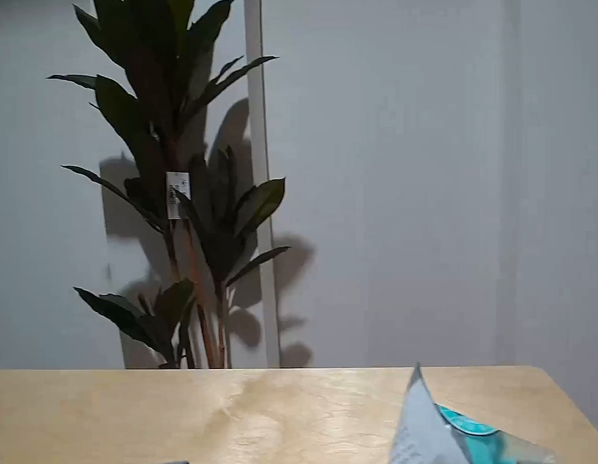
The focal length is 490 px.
From the camera, how far is the point at (307, 289)? I need it in m. Reply in plain English.

The camera is 1.72 m from the point at (307, 289).

From the camera, how far is the point at (193, 245)? I need it in m. Reply in plain English.

The camera is 1.42 m from the point at (193, 245).

From the camera, how far is the point at (247, 85)? I need it in m. Reply in plain English.

The camera is 1.50 m from the point at (247, 85).

From the camera, how far is the point at (50, 215)? I need it in m. Reply in plain English.

The camera is 1.82 m from the point at (50, 215).

